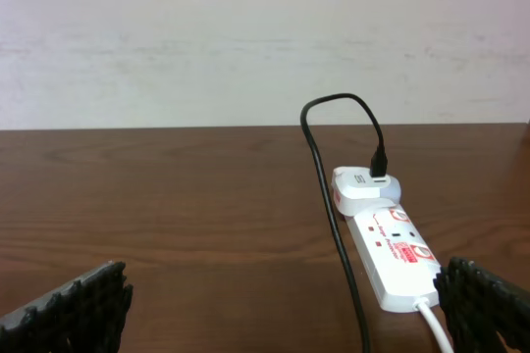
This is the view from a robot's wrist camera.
> How far are the tips of the gripper jaws from the white adapter at (366, 184), in cm?
Estimated at 28.9 centimetres.
> In which direction and by how much should the end effector translate sideways to align with the socket at (395, 251), in cm?
About 11.1 centimetres to the right.
> how far do I still have to push forward to be even with the socket at (395, 251)
Report lengths in cm.
17.0 centimetres in the pointing direction.
